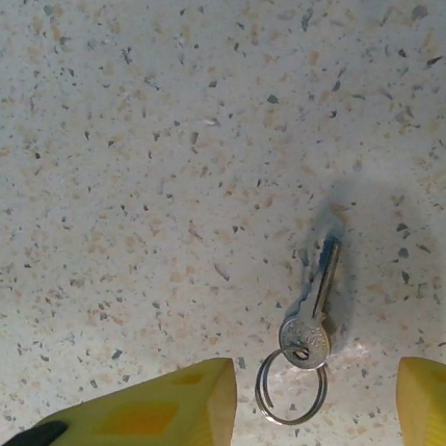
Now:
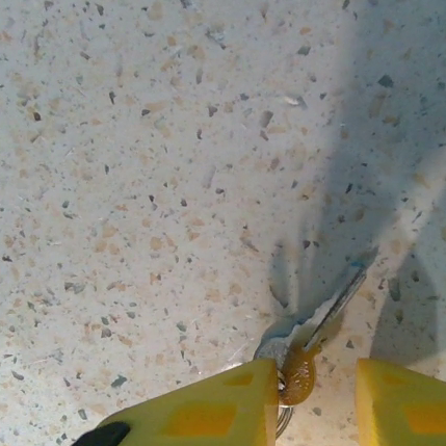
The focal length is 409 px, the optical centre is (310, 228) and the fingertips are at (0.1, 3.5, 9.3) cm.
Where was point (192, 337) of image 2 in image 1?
[165, 312]
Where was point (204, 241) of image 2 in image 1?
[163, 235]
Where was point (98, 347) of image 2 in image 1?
[99, 328]
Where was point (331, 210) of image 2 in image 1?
[248, 201]
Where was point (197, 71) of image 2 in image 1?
[142, 108]
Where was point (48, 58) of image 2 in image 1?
[40, 112]
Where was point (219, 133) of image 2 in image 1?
[163, 152]
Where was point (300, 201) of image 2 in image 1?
[226, 196]
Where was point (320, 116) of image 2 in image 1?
[231, 131]
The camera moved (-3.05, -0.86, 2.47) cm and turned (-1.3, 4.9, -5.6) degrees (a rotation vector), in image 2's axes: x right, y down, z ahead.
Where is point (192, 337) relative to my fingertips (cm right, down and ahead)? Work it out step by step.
In image 1: (165, 312)
Lens distortion: small
With the camera's turn undone = (165, 312) rotated by (1.3, -4.9, 5.6) degrees = (118, 288)
Shift in x = 118 − 192 = -74 px
Pixels from centre = 118 − 310 = -192 px
Depth = (focal length × move right − pixels from centre × move ahead) ÷ shift = (409 × (-3.05) − (-192) × 2.47) ÷ (-74) = (-1247.45 − (-474.24)) ÷ (-74) = -773.21 ÷ (-74) = 10.4 cm
Right of the camera = (x − centre x) × depth ÷ focal length = (192 − 310) × 10.4 ÷ 409 = -3.0 cm
Down from the camera = (y − centre y) × depth ÷ focal length = (337 − 228) × 10.4 ÷ 409 = 2.8 cm
Offset = (right, down, depth) − fingertips = (-3.0, 2.8, 10.4) − (0.1, 3.5, 9.3) = (-3.1, -0.7, 1.1) cm
Is that point where the fingertips would close? maybe
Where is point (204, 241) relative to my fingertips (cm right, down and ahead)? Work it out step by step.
In image 1: (163, 235)
Lens distortion: small
With the camera's turn undone = (163, 235) rotated by (1.3, -4.9, 5.6) degrees = (123, 209)
Shift in x = 123 − 204 = -81 px
Pixels from centre = 123 − 310 = -187 px
Depth = (focal length × move right − pixels from centre × move ahead) ÷ shift = (409 × (-3.05) − (-187) × 2.47) ÷ (-81) = (-1247.45 − (-461.89)) ÷ (-81) = -785.56 ÷ (-81) = 9.7 cm
Right of the camera = (x − centre x) × depth ÷ focal length = (204 − 310) × 9.7 ÷ 409 = -2.5 cm
Down from the camera = (y − centre y) × depth ÷ focal length = (241 − 228) × 9.7 ÷ 409 = 0.3 cm
Offset = (right, down, depth) − fingertips = (-2.5, 0.3, 9.7) − (0.1, 3.5, 9.3) = (-2.6, -3.2, 0.4) cm
Is that point where the fingertips would close? no
